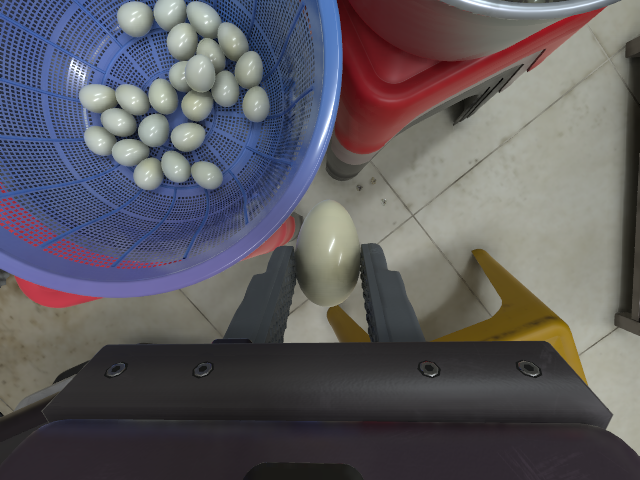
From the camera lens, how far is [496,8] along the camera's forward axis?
15.2 centimetres

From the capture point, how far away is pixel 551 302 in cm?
68.6

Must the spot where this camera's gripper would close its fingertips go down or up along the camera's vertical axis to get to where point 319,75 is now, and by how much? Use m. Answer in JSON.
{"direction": "up", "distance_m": 0.111}

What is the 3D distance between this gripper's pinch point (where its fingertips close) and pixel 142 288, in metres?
0.122

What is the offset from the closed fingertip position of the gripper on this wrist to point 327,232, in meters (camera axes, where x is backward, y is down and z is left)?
(0.020, -0.015, 0.001)

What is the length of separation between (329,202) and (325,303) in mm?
51

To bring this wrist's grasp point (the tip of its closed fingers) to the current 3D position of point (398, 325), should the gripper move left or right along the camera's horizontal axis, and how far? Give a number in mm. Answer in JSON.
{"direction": "right", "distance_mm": 21}

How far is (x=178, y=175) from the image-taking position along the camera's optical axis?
26.6 cm

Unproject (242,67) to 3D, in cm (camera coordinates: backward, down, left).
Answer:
(-25.2, -14.2, 6.4)

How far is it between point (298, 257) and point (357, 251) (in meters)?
0.029

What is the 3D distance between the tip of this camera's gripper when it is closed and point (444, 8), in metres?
0.152

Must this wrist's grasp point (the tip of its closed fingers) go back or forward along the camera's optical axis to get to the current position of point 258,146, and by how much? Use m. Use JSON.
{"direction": "forward", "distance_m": 0.118}

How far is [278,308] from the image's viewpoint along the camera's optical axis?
11.7 centimetres

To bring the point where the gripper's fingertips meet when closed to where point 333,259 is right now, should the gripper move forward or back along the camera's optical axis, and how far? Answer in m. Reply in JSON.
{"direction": "back", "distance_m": 0.021}

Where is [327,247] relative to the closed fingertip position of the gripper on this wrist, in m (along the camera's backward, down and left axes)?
(0.021, -0.008, 0.001)

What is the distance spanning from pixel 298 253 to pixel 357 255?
2.9 centimetres

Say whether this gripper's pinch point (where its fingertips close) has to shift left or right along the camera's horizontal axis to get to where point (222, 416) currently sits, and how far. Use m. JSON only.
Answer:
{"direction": "left", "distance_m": 0.023}

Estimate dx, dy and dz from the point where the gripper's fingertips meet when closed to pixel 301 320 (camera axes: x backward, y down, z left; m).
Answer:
(-0.526, 0.170, 0.046)

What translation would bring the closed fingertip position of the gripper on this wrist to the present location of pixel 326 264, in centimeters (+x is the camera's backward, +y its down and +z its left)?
(2.1, 0.0, 0.1)

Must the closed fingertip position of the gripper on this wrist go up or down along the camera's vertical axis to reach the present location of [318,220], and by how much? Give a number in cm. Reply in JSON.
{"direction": "up", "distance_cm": 2.1}
